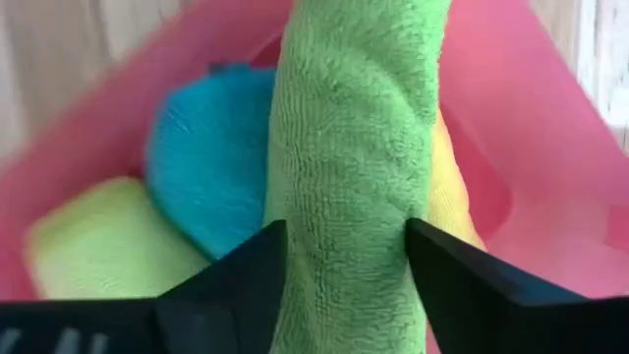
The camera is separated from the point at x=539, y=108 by 19.1 cm.
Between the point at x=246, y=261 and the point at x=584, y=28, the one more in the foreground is the point at x=246, y=261.
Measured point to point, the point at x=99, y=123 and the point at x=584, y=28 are 27.9 cm apart.
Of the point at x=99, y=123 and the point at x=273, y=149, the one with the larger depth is the point at x=99, y=123.
